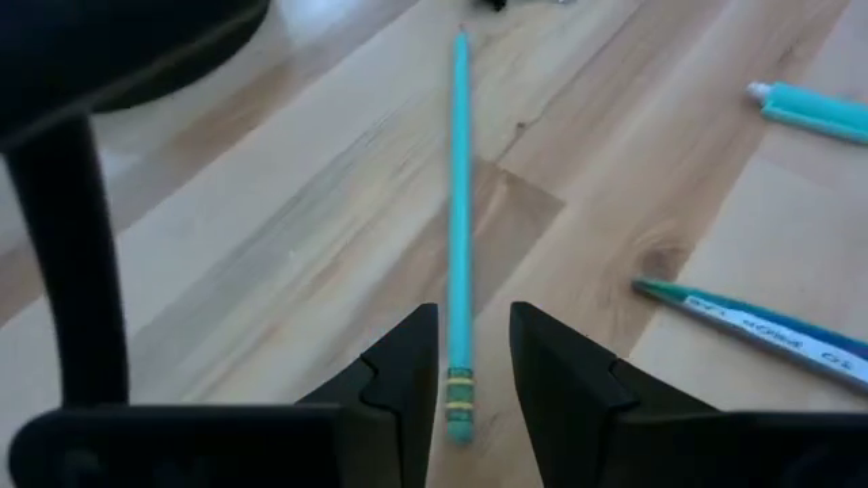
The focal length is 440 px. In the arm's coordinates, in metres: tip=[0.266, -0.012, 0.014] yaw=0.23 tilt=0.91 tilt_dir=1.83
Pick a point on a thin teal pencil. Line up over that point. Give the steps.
Thin teal pencil: at (459, 204)
Spot straight below the gripper: (474, 361)
Gap right in the image ≈ -0.003 m
Gap up in the image ≈ 0.058 m
Image right, in the arm's axes = (cos(yaw), sin(yaw)) = (cos(0.23), sin(0.23)) = (0.974, 0.228)
Image up, in the arm's axes = (-sin(yaw), cos(yaw)) = (-0.228, 0.974)
Move = gap right × image right + gap up × image up = -0.003 × (0.974, 0.228) + 0.058 × (-0.228, 0.974) = (-0.016, 0.056) m
Target = tip + move = (0.266, -0.012) + (-0.016, 0.056) = (0.250, 0.044) m
Distance to move = √((-0.016)² + 0.056²) = 0.058 m
Already lined up (within 0.02 m)? 0.058 ≥ 0.02, so no
